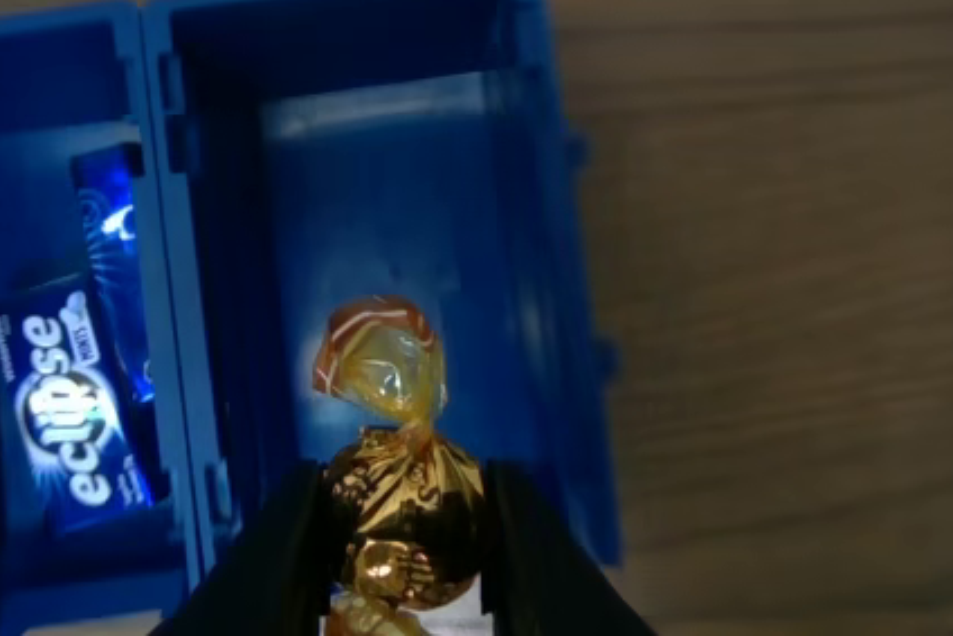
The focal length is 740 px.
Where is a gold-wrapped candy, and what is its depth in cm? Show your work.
Location: (403, 479)
Edge pixels: (328, 469), (473, 460)
Apparent span = sqrt((473 - 328)^2 + (469 - 460)^2) = 145 px
Actual span ≈ 1.7 cm
Distance from the camera = focal length * actual span / apparent span = 740 * 1.7 / 145 = 8.7 cm
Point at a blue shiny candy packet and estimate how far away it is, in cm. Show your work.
Location: (48, 331)
Edge pixels: (35, 288), (95, 521)
Apparent span = sqrt((95 - 35)^2 + (521 - 288)^2) = 241 px
Actual span ≈ 7.5 cm
Distance from the camera = focal length * actual span / apparent span = 740 * 7.5 / 241 = 23.0 cm
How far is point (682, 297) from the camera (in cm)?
26.0
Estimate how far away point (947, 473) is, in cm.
25.5
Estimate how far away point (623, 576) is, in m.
0.250
